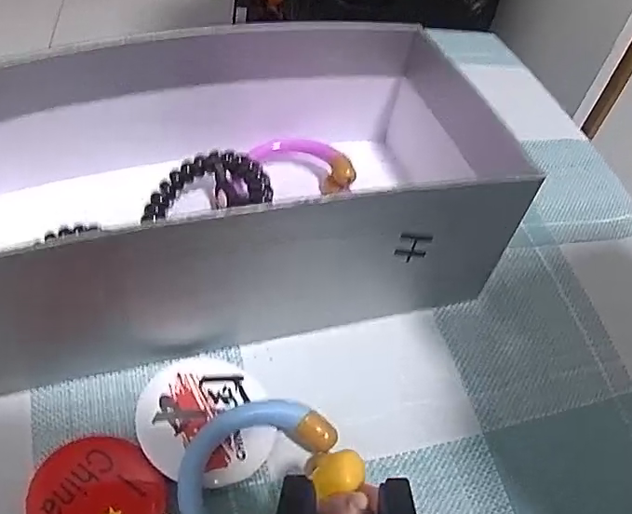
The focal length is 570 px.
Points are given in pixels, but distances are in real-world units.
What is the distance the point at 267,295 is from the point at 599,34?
36.7 centimetres

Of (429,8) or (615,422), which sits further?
(429,8)

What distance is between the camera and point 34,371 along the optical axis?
157 millimetres

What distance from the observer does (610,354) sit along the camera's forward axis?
0.670ft

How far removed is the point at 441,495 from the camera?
15.9cm

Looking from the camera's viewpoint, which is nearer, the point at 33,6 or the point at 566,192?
the point at 566,192

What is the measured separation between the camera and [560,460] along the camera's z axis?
172mm

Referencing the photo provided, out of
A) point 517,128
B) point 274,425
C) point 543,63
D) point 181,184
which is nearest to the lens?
point 274,425

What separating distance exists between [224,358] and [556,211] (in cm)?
16.9

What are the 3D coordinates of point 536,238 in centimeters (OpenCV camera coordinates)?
(9.6, -1.0, 24.0)

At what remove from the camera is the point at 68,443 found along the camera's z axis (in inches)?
5.86

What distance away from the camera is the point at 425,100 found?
0.738 feet

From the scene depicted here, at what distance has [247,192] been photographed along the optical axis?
0.686ft

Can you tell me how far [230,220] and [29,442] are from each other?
9.2 centimetres

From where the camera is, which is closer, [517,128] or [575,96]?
[517,128]

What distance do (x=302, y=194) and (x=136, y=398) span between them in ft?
0.35

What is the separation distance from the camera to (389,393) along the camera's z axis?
181mm

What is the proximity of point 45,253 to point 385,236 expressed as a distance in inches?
3.61

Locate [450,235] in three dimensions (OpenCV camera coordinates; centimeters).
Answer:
(4.1, -0.7, 17.4)

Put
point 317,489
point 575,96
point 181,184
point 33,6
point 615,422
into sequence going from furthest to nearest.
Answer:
point 33,6
point 575,96
point 181,184
point 615,422
point 317,489

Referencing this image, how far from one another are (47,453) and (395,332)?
122 millimetres

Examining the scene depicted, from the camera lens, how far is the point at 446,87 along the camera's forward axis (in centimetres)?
21.0

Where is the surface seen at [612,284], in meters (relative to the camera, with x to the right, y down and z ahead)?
(0.131, 0.008, 0.230)
